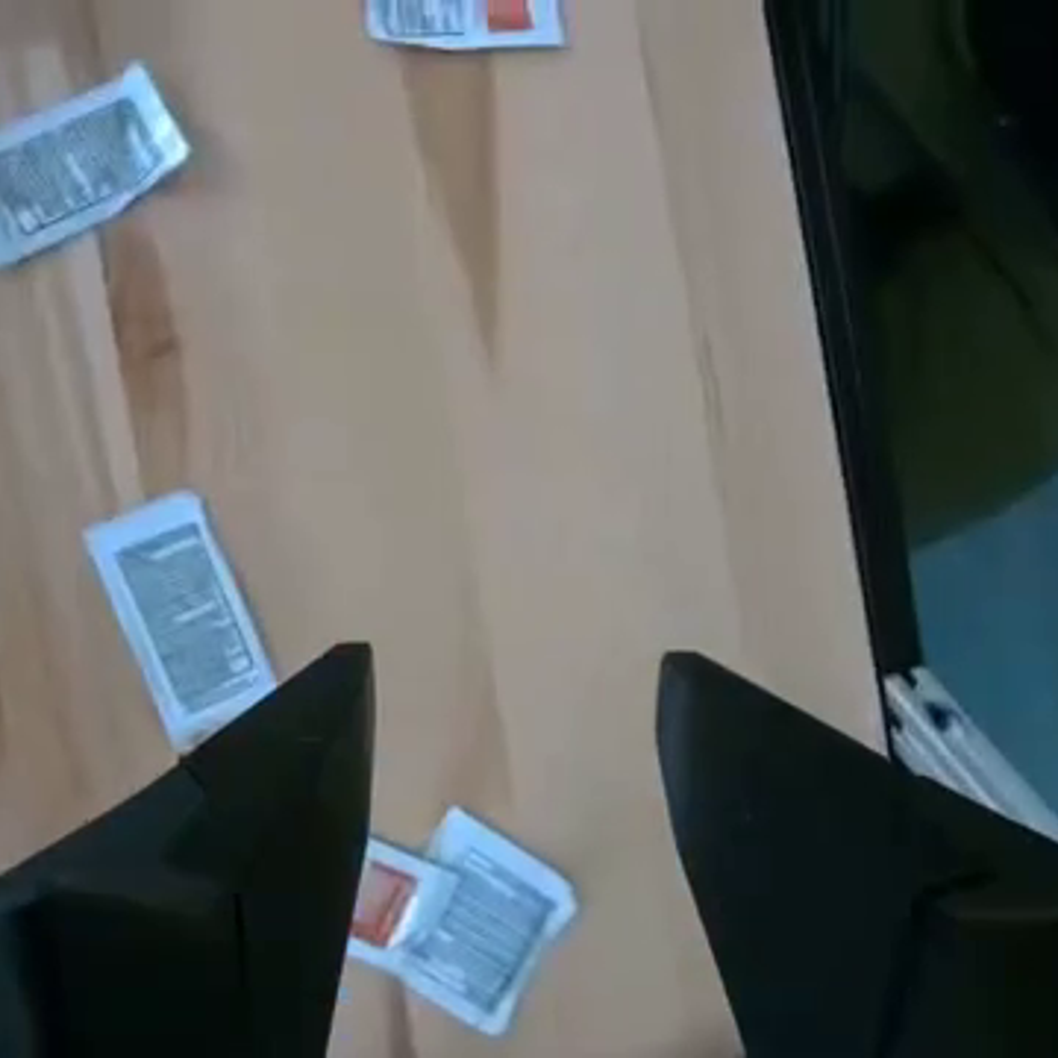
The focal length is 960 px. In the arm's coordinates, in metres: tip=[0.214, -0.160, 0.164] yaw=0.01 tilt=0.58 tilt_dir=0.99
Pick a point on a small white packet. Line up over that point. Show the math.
Small white packet: pixel (39, 177)
Where the gripper would land: (284, 674)
Gap right in the picture ≈ -0.068 m
Gap up in the picture ≈ 0.129 m
Picture right, in the arm's axes = (cos(yaw), sin(yaw)) = (cos(0.01), sin(0.01)) = (1.000, 0.010)
Picture up, in the arm's axes = (-sin(yaw), cos(yaw)) = (-0.010, 1.000)
Move = gap right * picture right + gap up * picture up = -0.068 * (1.000, 0.010) + 0.129 * (-0.010, 1.000) = (-0.069, 0.128) m
Goal = tip + move = (0.214, -0.160) + (-0.069, 0.128) = (0.145, -0.032) m
Distance to move = sqrt((-0.069)^2 + 0.128^2) = 0.145 m
Already lined up (within 0.02 m)? 0.145 >= 0.02, so no
